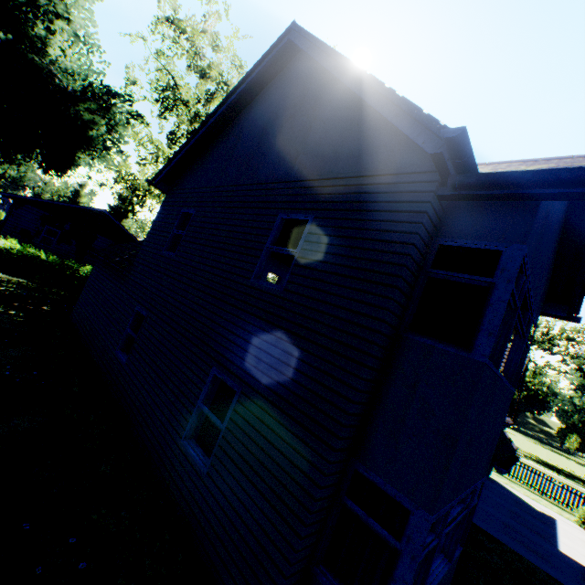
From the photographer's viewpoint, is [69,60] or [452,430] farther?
[69,60]

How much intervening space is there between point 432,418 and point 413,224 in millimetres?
2636

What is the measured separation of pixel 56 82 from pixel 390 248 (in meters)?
33.3

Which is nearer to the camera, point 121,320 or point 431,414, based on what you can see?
point 431,414

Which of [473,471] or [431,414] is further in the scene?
[473,471]

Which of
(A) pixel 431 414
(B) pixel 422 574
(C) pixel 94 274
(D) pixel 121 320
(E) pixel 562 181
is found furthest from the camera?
(C) pixel 94 274

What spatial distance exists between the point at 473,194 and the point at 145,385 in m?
8.02

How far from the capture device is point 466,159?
3.70 m

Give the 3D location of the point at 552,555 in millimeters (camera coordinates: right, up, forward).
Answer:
(9106, -9202, 10242)

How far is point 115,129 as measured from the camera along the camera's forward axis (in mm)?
23594

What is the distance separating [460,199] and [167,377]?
689 cm

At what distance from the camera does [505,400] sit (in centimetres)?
574

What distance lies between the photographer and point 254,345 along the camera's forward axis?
5461mm

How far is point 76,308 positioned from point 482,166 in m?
16.6

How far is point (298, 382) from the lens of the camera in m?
4.56

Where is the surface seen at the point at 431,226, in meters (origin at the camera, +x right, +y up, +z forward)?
(2.09, 0.99, 4.39)

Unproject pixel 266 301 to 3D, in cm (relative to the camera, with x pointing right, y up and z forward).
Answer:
(-50, -17, 566)

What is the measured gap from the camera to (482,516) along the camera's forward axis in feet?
36.2

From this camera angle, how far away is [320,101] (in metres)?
6.79

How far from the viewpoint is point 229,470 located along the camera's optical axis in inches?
191

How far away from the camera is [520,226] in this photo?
12.6 feet

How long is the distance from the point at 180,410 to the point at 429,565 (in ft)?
16.2

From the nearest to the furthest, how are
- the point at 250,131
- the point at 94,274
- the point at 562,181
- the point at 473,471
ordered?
the point at 562,181
the point at 473,471
the point at 250,131
the point at 94,274
